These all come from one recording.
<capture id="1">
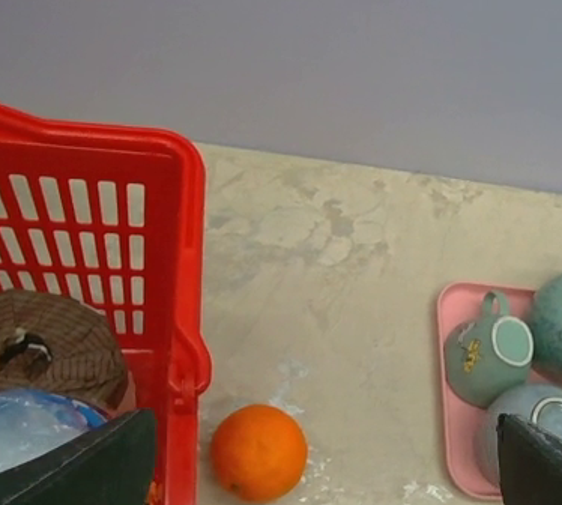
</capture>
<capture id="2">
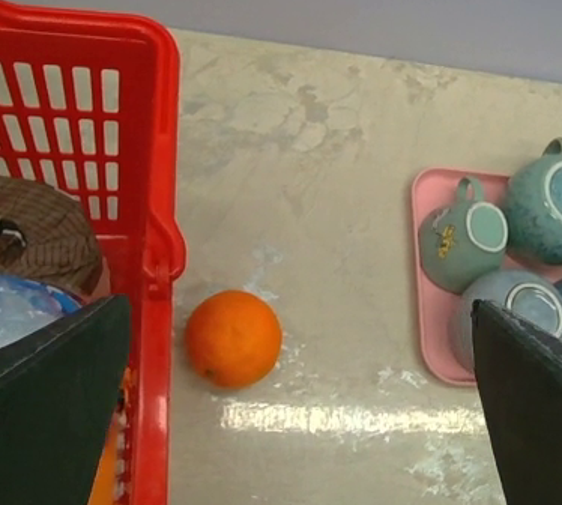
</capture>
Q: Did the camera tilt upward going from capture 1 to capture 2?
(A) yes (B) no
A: (B)
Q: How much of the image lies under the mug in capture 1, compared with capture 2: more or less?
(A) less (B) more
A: (A)
